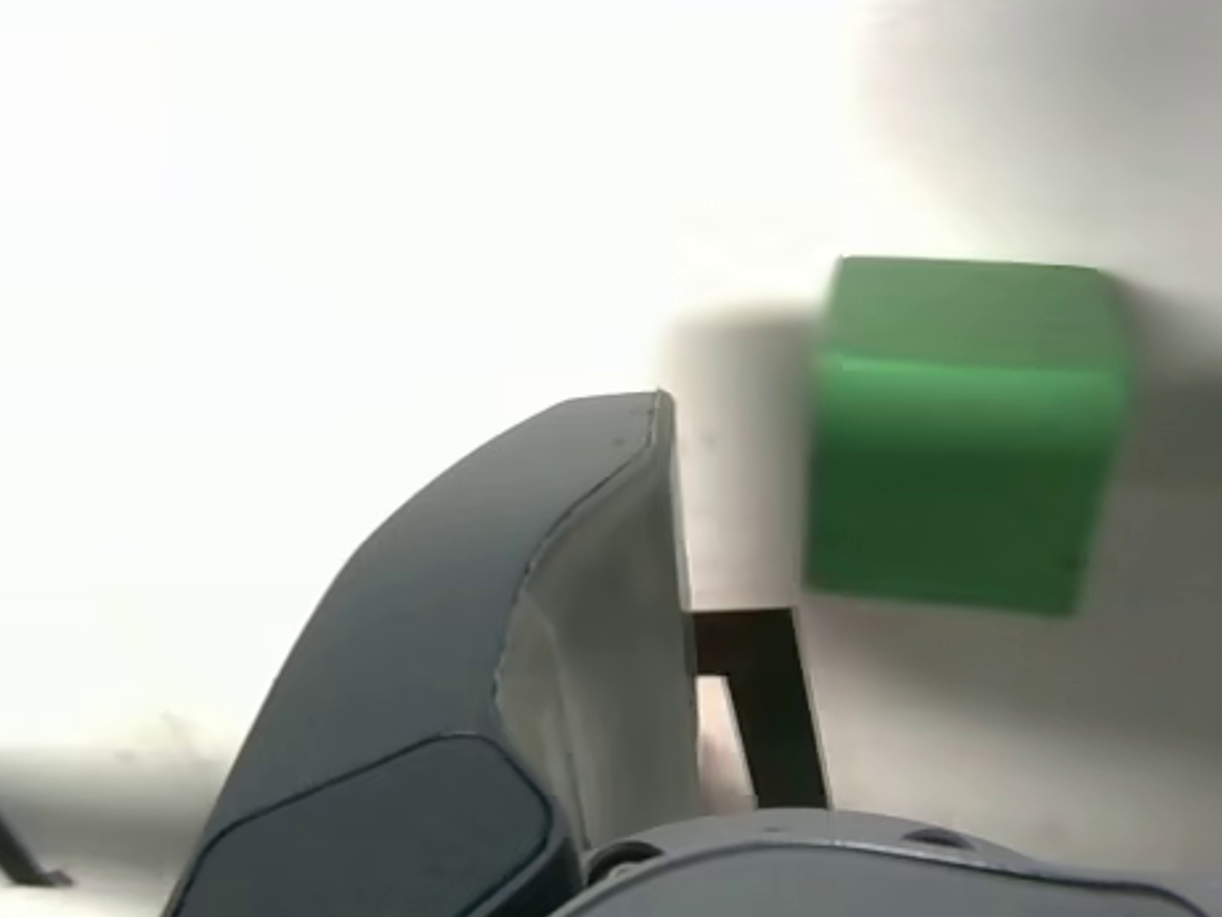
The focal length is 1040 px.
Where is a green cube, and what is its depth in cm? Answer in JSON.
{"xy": [971, 380], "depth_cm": 13.7}
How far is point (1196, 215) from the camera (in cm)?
15.4
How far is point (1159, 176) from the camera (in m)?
0.152
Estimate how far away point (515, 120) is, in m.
0.170
